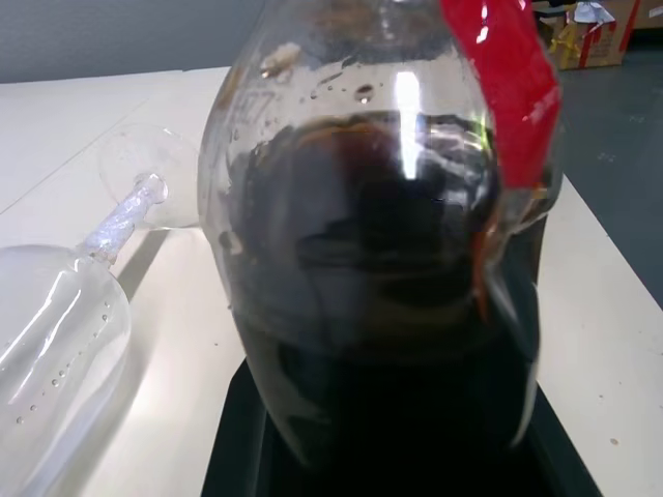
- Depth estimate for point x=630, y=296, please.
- 0.202 meters
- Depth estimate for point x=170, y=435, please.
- 0.167 meters
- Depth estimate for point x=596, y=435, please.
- 0.152 meters
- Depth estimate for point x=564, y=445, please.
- 0.069 meters
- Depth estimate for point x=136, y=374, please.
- 0.191 meters
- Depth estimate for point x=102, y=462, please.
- 0.160 meters
